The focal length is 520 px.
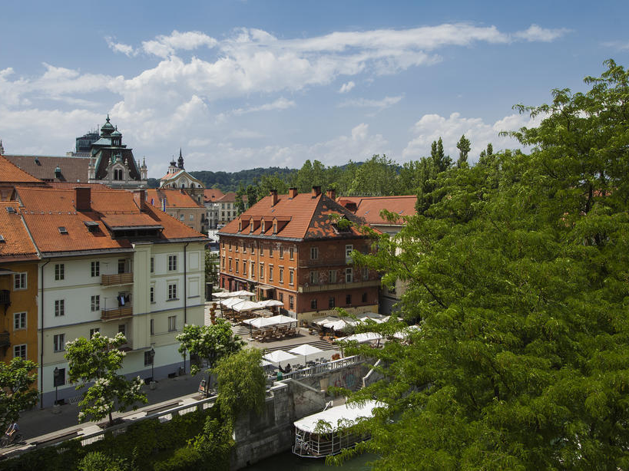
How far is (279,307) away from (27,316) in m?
23.8

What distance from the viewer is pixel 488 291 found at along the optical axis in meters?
12.8

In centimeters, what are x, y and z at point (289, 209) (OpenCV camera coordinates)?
(-257, -263, 5397)

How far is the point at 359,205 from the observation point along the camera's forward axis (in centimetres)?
7210

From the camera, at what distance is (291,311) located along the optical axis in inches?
1907

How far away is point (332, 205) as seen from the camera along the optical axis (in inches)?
2060

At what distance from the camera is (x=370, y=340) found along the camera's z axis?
37.4 m

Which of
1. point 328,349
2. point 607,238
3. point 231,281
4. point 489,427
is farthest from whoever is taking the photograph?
point 231,281

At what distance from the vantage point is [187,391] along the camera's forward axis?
3139cm

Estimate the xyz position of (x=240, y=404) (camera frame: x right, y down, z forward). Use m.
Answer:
(-3.76, 8.59, 26.82)

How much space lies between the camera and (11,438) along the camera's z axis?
78.6ft

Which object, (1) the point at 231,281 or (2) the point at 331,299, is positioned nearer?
(2) the point at 331,299

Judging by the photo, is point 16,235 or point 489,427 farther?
point 16,235

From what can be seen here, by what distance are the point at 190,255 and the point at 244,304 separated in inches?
442

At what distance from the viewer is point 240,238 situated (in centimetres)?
5748

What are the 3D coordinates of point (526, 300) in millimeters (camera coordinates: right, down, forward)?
(4859, 1489, 11811)

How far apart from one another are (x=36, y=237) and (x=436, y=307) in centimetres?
2544

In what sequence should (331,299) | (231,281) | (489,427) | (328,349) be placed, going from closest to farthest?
(489,427), (328,349), (331,299), (231,281)

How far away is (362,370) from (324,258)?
15.2m

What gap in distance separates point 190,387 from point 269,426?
20.5ft

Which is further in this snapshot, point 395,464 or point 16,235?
point 16,235

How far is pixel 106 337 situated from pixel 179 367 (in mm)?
9961

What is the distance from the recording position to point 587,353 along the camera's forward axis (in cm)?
1146
